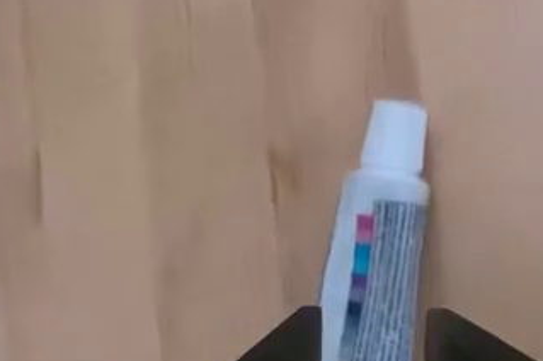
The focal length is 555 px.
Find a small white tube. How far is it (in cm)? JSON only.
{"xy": [373, 288], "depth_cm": 14.8}
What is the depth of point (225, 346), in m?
0.174
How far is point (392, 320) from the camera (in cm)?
14.8
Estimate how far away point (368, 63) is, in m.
0.169
